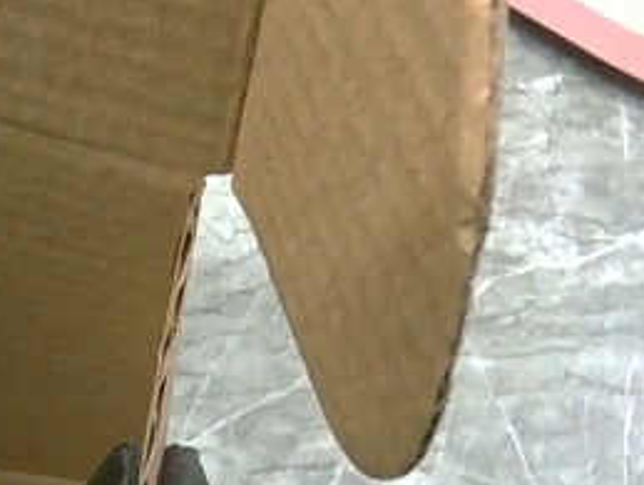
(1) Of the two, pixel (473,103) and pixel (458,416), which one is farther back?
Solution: pixel (458,416)
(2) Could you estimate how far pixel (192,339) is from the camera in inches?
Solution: 10.4 inches
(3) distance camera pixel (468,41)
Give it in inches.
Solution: 2.7 inches
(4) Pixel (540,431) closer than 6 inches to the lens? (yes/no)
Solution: no
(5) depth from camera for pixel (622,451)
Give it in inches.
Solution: 10.8 inches
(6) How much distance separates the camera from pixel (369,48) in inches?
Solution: 3.1 inches
